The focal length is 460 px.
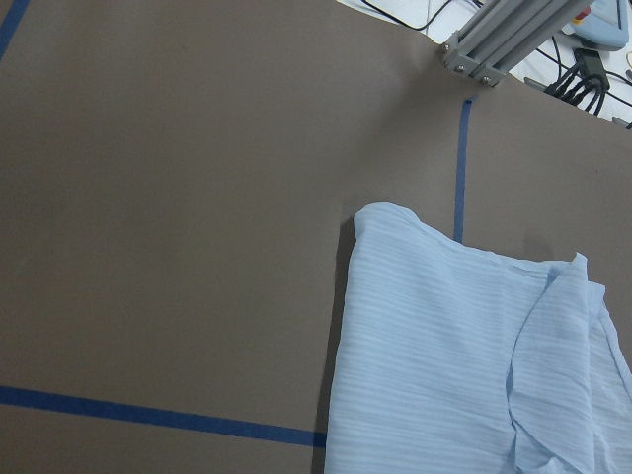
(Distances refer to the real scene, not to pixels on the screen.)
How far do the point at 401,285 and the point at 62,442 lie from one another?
10.43 inches

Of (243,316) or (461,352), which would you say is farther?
(461,352)

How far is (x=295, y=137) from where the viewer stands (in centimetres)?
39.4

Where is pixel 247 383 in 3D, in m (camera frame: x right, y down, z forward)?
(-0.049, 0.102, 0.325)

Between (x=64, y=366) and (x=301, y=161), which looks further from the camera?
(x=301, y=161)

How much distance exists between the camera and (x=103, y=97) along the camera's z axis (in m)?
0.345

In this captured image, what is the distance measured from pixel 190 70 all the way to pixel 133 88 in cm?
4.9

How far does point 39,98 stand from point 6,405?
20.9 centimetres

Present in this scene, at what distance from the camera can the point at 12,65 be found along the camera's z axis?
12.91 inches

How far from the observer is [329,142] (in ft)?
1.329

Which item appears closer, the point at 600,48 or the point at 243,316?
the point at 243,316

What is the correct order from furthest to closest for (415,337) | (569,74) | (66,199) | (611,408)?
(569,74) > (611,408) > (415,337) > (66,199)

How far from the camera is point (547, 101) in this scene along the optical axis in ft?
1.728

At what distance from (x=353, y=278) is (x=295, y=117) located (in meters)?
0.150

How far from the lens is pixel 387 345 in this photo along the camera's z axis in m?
0.365

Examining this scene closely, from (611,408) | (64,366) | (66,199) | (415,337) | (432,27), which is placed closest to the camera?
(64,366)

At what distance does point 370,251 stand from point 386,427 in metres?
0.136

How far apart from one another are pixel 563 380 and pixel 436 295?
145 mm

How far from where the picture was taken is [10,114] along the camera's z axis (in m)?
0.319

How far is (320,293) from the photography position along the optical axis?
36.4 centimetres

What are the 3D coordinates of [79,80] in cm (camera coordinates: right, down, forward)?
(-17.7, -11.9, 34.3)

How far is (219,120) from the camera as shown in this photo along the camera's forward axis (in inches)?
14.70

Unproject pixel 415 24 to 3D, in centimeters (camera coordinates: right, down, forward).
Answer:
(13.7, -30.0, 63.8)
